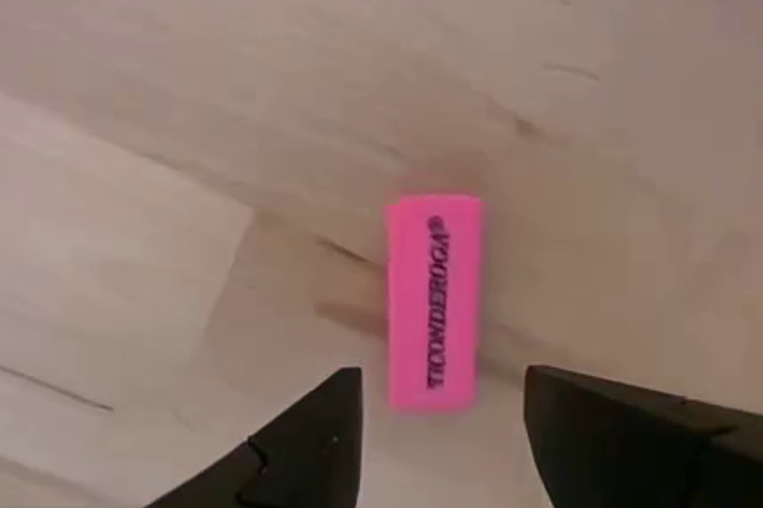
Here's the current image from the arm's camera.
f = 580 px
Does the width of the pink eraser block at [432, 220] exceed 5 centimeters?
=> No
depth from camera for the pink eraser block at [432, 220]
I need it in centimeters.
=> 12.7 centimeters
